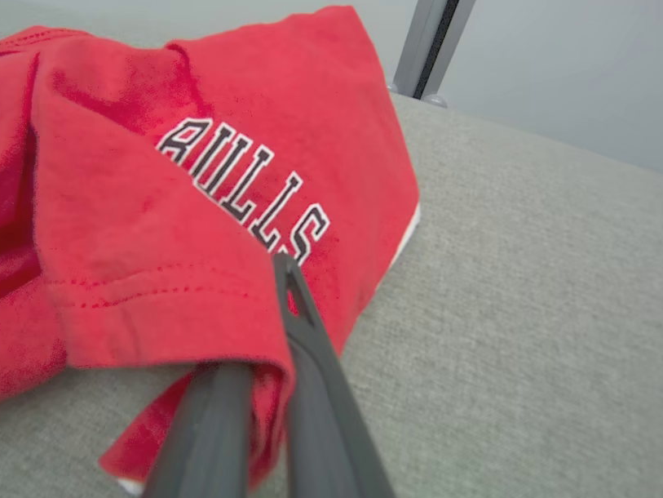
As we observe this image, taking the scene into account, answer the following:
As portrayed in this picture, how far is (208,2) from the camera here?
0.582 m

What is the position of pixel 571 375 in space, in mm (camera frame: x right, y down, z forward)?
(87, 46, 158)

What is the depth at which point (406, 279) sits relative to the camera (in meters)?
0.172

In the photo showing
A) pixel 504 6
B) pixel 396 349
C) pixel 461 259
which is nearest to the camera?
pixel 396 349

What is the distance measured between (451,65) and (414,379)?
51.6 centimetres

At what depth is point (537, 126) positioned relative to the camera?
0.569m

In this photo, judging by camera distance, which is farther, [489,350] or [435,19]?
[435,19]

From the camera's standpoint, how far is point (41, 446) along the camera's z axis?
0.106 meters

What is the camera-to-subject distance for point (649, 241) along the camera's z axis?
232 millimetres

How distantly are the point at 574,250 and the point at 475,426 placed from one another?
0.381ft

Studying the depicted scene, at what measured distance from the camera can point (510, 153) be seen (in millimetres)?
277

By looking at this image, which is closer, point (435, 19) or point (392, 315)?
point (392, 315)

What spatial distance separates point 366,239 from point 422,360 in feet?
0.159

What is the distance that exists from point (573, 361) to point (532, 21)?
0.472m

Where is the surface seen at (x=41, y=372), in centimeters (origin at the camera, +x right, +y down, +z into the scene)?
(-8.1, 3.5, 10.1)

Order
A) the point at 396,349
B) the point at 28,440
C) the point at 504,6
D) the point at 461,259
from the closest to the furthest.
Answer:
the point at 28,440, the point at 396,349, the point at 461,259, the point at 504,6

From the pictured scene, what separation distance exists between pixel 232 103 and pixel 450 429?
0.124 meters

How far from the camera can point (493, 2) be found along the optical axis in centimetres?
49.0

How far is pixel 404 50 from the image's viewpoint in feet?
1.815

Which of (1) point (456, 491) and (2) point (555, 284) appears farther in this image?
(2) point (555, 284)

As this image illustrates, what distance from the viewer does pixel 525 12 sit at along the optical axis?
0.488 meters

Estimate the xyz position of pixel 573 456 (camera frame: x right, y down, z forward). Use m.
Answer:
(0.077, 0.067, 0.138)

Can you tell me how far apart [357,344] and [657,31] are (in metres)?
0.538
